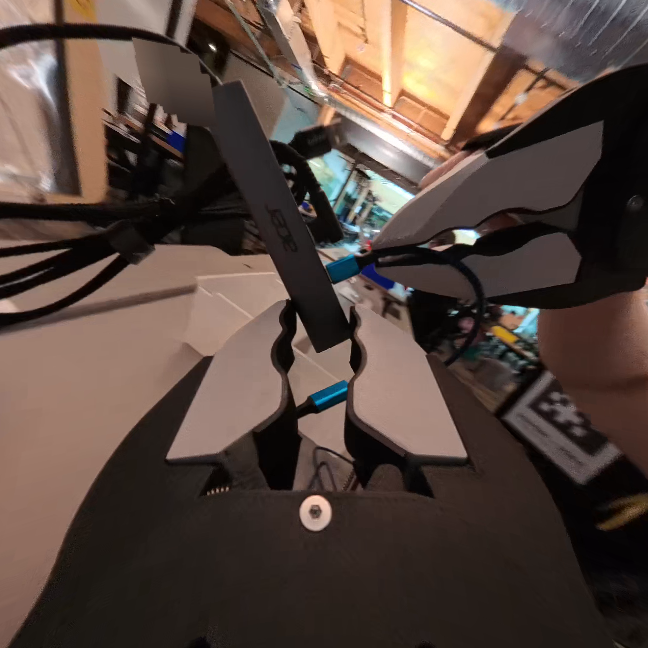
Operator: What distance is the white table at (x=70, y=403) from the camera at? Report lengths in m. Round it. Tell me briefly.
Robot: 0.24 m or so.
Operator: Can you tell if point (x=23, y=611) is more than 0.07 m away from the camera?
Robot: yes
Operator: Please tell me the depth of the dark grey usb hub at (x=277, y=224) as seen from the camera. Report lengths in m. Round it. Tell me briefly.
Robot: About 0.12 m.
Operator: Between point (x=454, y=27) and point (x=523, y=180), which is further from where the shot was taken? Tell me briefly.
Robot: It would be point (x=454, y=27).
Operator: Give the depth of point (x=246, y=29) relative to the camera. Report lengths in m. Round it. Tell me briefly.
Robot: I'd say 4.68 m.
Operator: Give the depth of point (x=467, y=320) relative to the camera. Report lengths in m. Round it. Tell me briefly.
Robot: About 4.25 m.
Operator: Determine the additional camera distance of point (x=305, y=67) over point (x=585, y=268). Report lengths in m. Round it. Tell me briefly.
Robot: I'd say 4.54 m.
